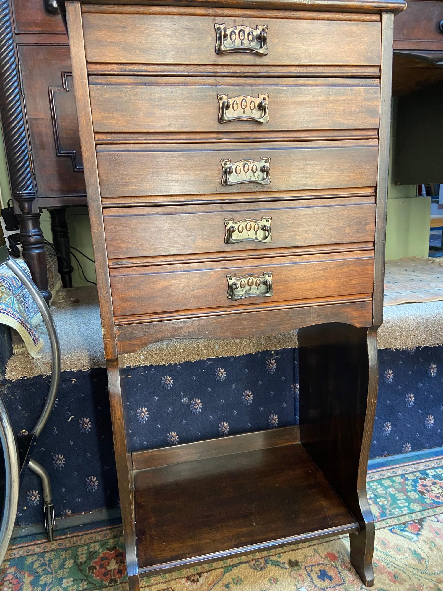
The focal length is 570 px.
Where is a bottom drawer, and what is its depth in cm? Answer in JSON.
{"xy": [239, 284], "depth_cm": 96.3}
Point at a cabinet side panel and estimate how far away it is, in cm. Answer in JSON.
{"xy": [382, 163], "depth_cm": 97.7}
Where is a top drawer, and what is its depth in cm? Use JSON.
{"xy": [203, 38], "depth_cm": 87.5}
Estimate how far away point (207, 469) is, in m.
1.33
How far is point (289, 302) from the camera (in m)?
1.00
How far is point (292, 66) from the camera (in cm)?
91.2
